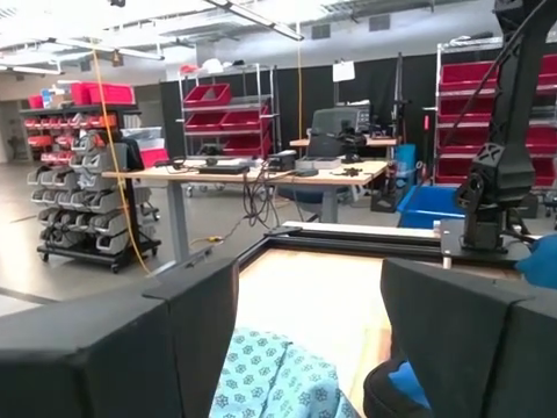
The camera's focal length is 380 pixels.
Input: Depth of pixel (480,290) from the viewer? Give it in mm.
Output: 69 millimeters.
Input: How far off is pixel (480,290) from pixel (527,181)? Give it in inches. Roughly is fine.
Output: 23 inches.
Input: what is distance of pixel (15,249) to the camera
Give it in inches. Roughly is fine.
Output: 137 inches.
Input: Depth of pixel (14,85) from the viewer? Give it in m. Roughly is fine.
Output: 5.12 meters.
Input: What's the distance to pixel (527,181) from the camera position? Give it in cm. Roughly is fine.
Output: 54 centimeters.
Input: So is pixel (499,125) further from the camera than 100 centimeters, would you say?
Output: No.
